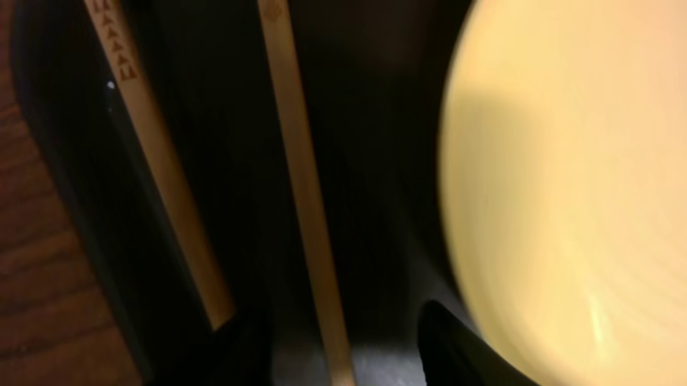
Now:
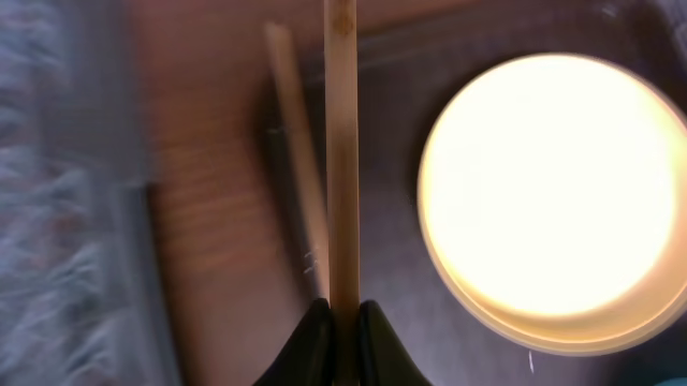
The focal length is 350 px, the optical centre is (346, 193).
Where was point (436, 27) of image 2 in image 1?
out of view
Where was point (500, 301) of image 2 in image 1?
out of view
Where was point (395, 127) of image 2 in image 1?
[373, 41]
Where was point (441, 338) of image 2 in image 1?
out of view
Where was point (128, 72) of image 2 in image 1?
out of view
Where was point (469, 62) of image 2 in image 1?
out of view
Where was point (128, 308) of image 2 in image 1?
out of view
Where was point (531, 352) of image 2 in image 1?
out of view
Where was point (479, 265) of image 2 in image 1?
[589, 335]
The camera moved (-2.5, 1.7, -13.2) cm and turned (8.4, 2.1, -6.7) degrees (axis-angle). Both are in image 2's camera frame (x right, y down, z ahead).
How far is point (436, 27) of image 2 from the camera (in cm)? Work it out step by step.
Match in image 1: out of view, so can't triangulate
Depth ≈ 24.7 cm
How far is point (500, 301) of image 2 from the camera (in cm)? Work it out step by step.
Match in image 1: out of view, so can't triangulate
Depth ≈ 22.6 cm
